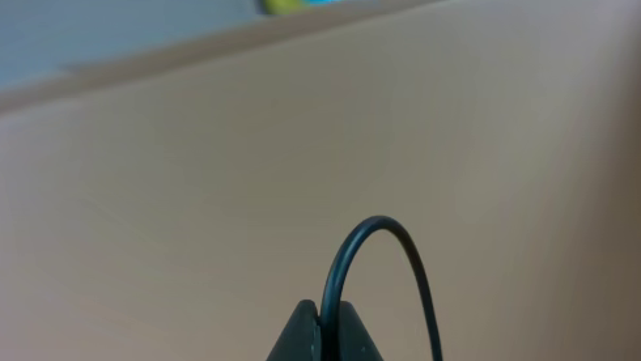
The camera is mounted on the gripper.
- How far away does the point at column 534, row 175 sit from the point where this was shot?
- 554 mm
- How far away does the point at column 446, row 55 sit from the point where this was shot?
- 511 mm
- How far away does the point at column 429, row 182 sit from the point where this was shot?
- 543 mm
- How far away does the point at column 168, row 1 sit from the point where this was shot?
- 858 mm
